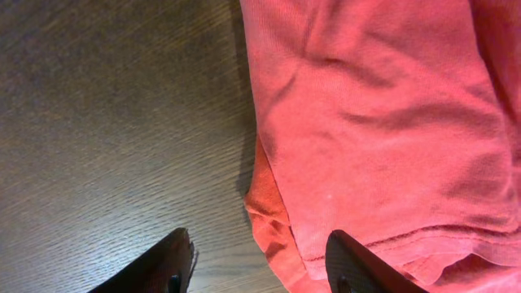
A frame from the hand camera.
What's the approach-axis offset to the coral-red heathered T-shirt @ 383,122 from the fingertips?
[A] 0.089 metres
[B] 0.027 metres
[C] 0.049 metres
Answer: [C]
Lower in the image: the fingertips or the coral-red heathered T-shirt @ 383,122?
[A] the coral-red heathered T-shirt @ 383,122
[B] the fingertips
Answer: [B]
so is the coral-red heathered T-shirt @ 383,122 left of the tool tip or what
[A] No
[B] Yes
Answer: [A]
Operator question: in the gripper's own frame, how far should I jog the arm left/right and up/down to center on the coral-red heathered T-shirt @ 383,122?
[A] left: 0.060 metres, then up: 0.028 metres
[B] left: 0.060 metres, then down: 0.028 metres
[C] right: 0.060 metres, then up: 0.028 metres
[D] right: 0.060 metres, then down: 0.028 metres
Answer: [C]
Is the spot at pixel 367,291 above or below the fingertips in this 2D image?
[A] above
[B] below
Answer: [B]
